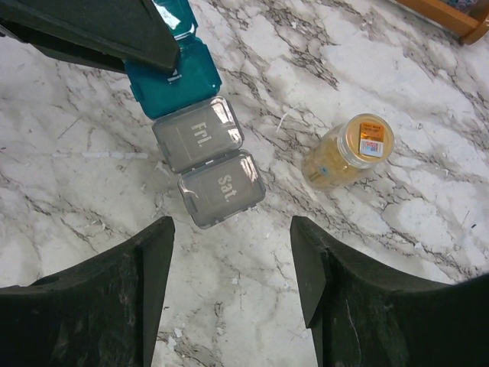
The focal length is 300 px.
In camera coordinates, the jar has a depth of 220 mm.
The jar is approximately 45 mm in width.
The estimate for the length of the lid at pixel (225, 187) is 38 mm.
The photo places the lid at pixel (225, 187) at a depth of 143 mm.
